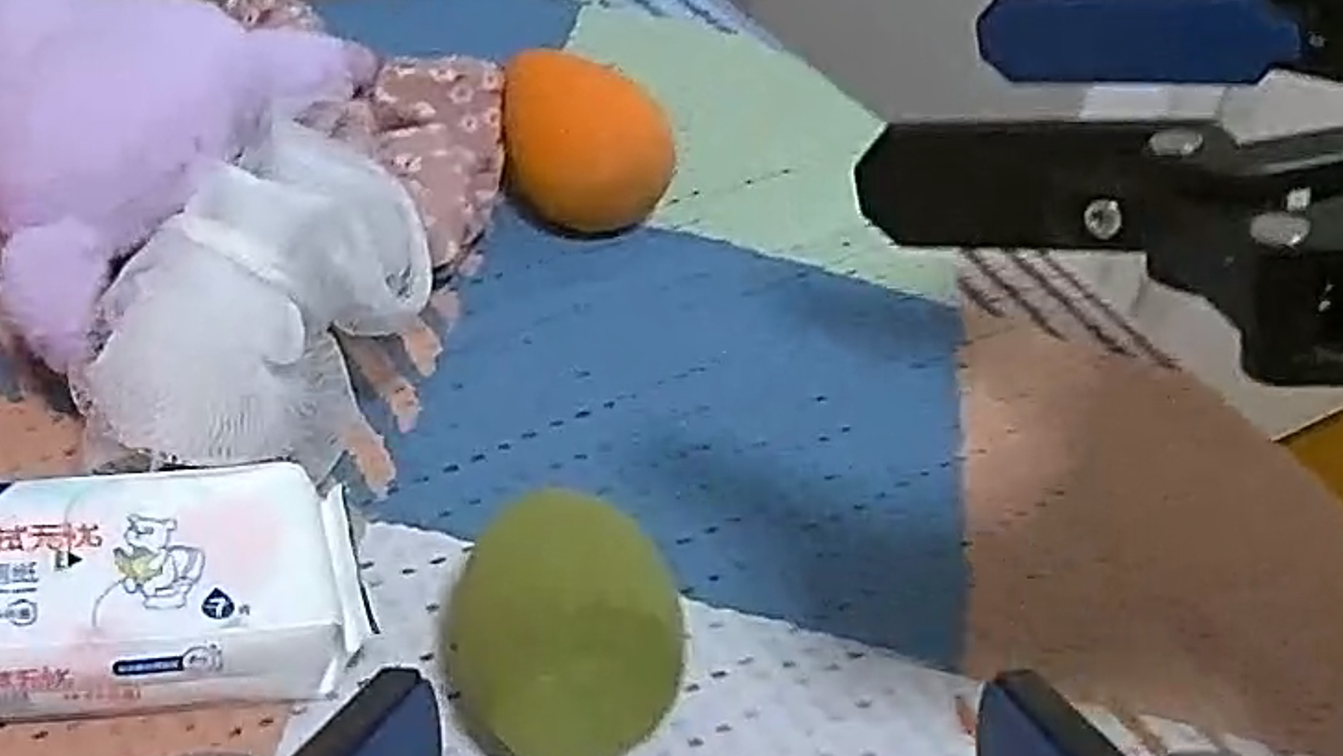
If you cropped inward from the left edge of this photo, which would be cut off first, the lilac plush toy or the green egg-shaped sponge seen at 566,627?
the lilac plush toy
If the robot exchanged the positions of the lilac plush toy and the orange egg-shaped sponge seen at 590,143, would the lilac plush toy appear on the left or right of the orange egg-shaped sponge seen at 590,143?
right
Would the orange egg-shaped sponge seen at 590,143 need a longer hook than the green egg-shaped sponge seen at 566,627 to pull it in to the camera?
yes
